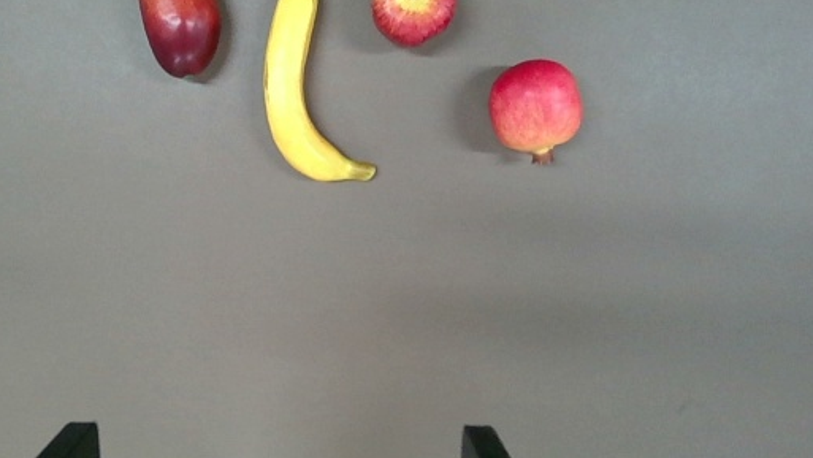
Compared with the banana at (305, 148), which side edge of the frame is the pomegranate at (533, 99) farther from, right or left? Answer: left
Turning the camera which way, left or right, would succeed in moving the pomegranate at (533, 99) toward the centre of the frame? Answer: right
